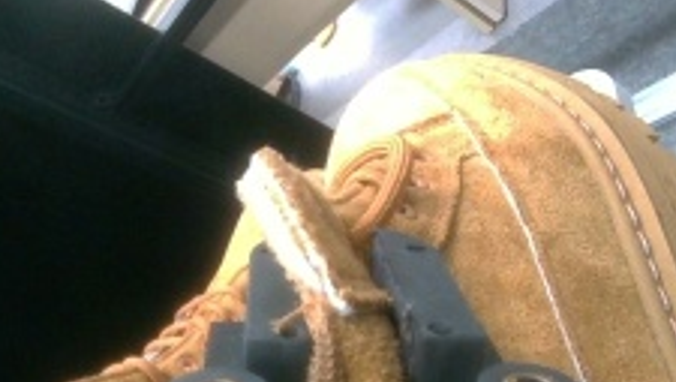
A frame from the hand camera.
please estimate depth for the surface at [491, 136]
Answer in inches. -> 6.5in
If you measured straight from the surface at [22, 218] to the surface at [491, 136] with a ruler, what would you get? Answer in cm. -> 120.9cm
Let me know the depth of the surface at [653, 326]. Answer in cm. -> 12.8cm
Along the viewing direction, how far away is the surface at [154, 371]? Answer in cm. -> 24.7cm
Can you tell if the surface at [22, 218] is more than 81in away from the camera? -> no
